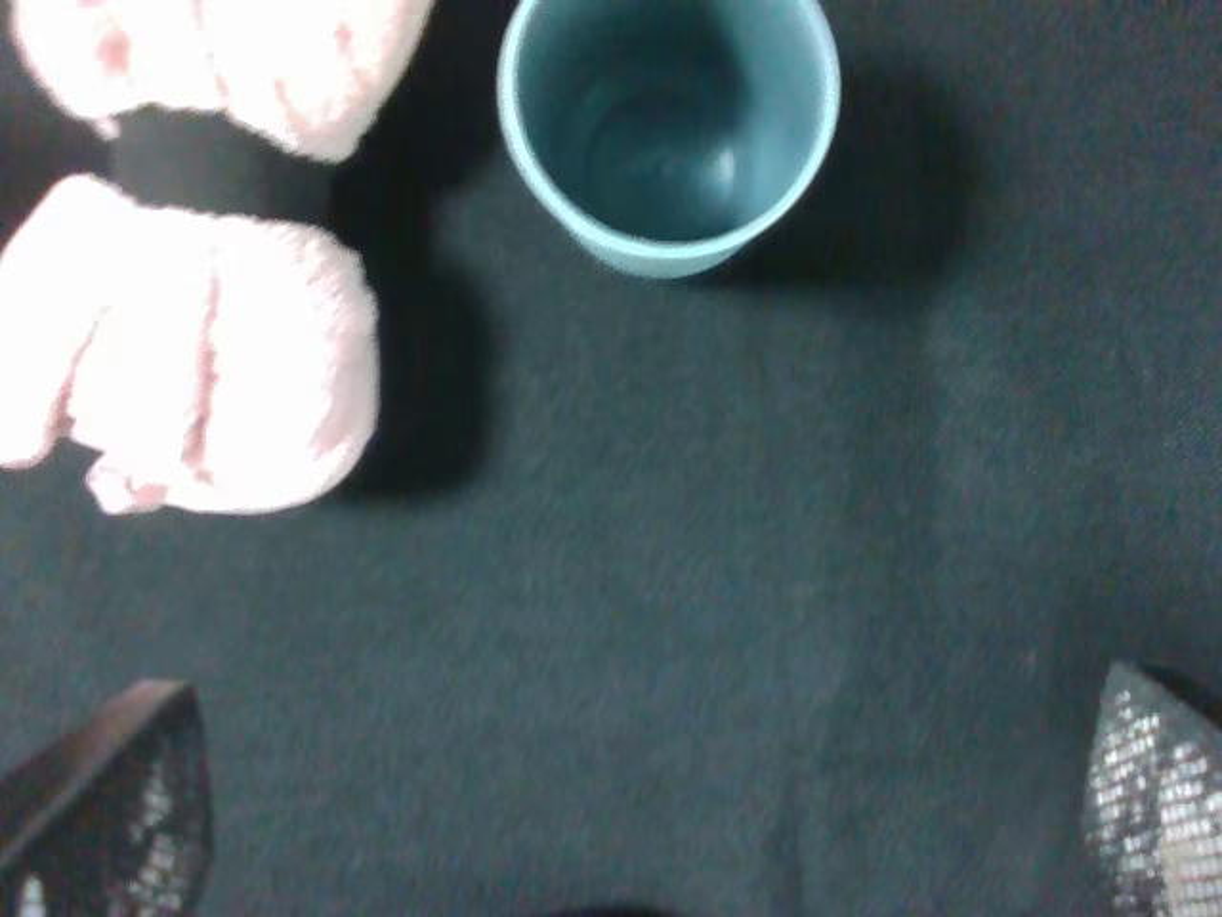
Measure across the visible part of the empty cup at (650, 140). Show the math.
True size ≈ 7.1 cm
Opposite edges: (505, 140), (831, 140)
Apparent size = 831 − 505 = 326 px
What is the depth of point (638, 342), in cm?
36.4
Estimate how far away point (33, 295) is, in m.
0.305
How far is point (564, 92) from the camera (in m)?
0.317
